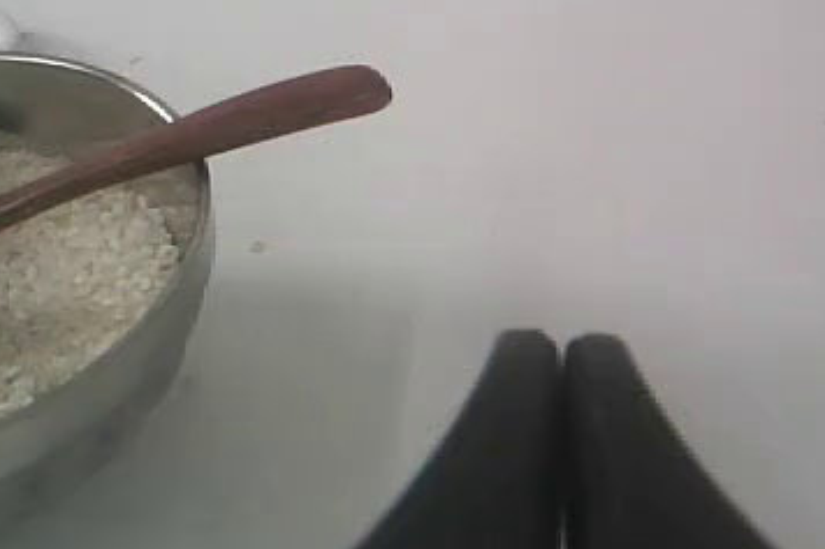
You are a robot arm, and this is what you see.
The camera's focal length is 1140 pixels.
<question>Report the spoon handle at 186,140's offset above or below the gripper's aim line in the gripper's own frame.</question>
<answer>down by 0.036 m</answer>
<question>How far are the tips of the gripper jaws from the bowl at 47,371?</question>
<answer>0.185 m</answer>
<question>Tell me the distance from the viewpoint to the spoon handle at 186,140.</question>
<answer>0.289 m</answer>
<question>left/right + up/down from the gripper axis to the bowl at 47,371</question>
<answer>left by 0.113 m, down by 0.076 m</answer>
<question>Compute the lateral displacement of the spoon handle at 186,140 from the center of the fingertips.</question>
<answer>left by 0.090 m</answer>
